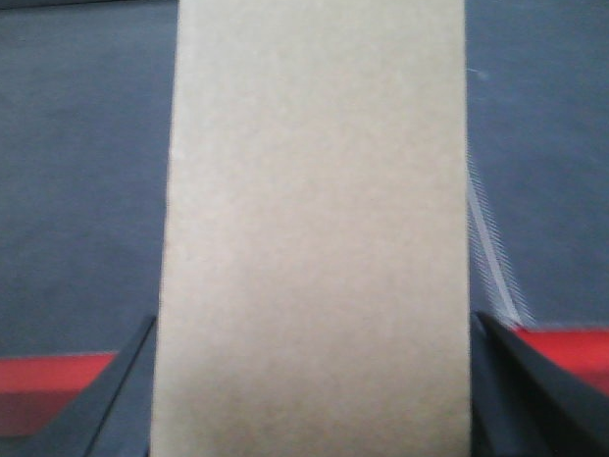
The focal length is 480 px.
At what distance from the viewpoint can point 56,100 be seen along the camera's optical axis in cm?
76.5

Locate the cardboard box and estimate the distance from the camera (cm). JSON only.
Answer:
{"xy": [313, 191], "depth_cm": 8.0}

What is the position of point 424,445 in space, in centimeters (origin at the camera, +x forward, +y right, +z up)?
(7.7, 1.9, -3.4)

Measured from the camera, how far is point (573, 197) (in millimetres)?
518

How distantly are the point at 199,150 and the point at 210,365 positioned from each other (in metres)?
0.035

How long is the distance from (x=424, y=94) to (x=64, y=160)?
667 millimetres

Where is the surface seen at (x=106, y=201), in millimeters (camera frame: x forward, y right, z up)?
(582, -236, 32)

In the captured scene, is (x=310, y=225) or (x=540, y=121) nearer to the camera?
(x=310, y=225)

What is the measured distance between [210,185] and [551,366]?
63mm

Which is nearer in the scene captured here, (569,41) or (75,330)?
(75,330)

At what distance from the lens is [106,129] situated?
69.0 centimetres

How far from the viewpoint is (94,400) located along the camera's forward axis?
77 mm

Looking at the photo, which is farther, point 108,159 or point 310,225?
point 108,159

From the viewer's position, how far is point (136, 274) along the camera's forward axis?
0.500 m

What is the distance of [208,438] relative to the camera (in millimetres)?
77

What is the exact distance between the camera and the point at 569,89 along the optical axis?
653 millimetres

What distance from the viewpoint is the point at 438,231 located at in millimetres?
79

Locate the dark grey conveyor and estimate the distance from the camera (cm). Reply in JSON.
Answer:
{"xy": [83, 172], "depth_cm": 62.6}
